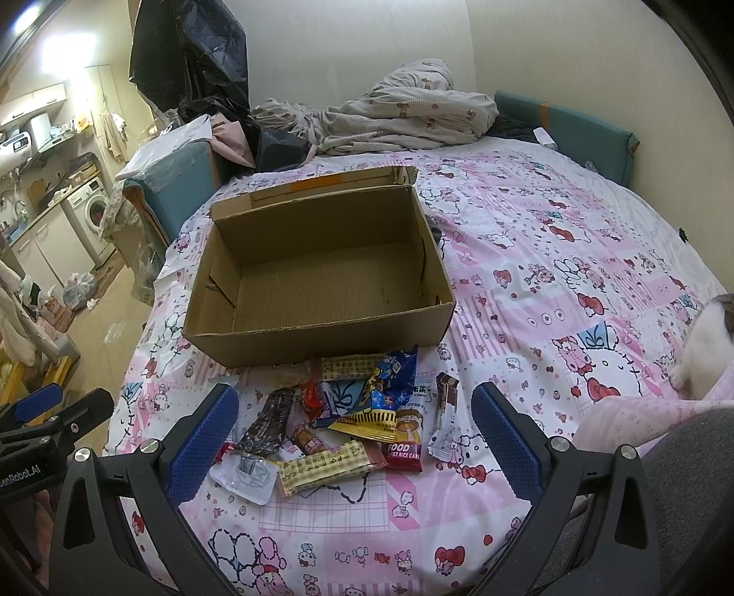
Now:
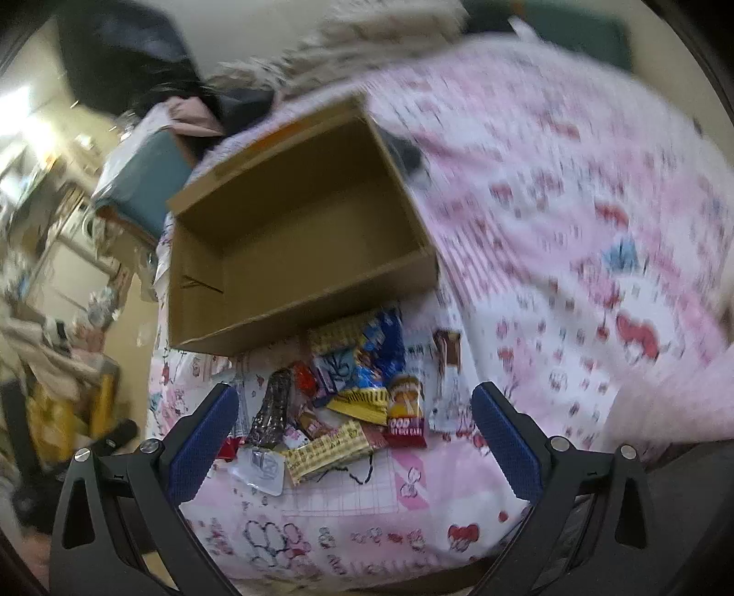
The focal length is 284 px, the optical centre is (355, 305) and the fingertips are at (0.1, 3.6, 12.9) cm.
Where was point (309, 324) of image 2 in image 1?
[320, 354]
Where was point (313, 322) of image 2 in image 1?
[322, 353]
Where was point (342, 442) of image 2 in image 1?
[344, 458]
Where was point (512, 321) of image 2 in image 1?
[501, 377]
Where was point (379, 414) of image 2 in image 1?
[387, 433]
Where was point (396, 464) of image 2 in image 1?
[390, 486]
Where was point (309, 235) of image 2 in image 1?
[332, 277]
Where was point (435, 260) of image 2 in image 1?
[451, 313]
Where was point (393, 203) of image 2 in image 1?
[412, 267]
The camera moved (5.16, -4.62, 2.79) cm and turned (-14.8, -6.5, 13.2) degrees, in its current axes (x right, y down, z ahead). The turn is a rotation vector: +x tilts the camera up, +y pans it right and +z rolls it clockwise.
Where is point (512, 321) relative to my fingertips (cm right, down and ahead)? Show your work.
Same point in image 1: (501, 377)
Lens distortion: too large to triangulate
Depth by eye: about 23.2 cm
Right of the camera: about 14.5 cm
Down from the camera: about 1.5 cm
From the fingertips = (right, down, depth) - fingertips = (14.5, 1.5, 23.2) - (0.1, 3.6, 12.9) = (14.4, -2.1, 10.3) cm
Between the fingers? no
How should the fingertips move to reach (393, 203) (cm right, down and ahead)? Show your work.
Same point in image 1: (412, 267)
Lens distortion: small
Corrected for the turn = (412, 267) rotated by (14.8, 6.5, -13.2) degrees = (432, 168)
Shift in x = 432 - 393 = 39 px
Pixels from centre = 432 - 355 = 77 px
Depth = (focal length * move right - pixels from centre * move ahead) / shift = (284 * 5.16 - 77 * 2.79) / 39 = (1465.44 - 214.83) / 39 = 1250.61 / 39 = 32.1 cm
Right of the camera: about 4.5 cm
Down from the camera: about -12.1 cm
From the fingertips = (right, down, depth) - fingertips = (4.5, -12.1, 32.1) - (0.1, 3.6, 12.9) = (4.4, -15.7, 19.2) cm
Between the fingers? no
